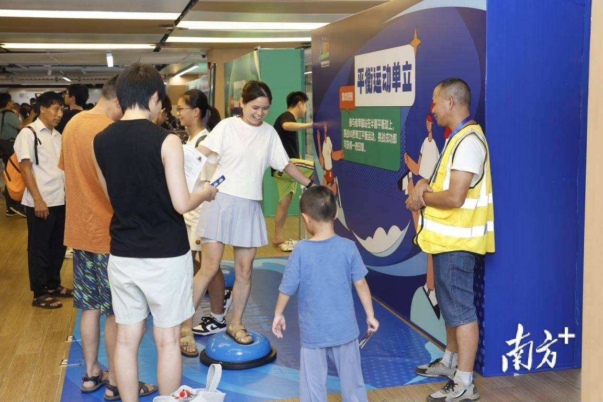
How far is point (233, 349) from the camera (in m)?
3.617
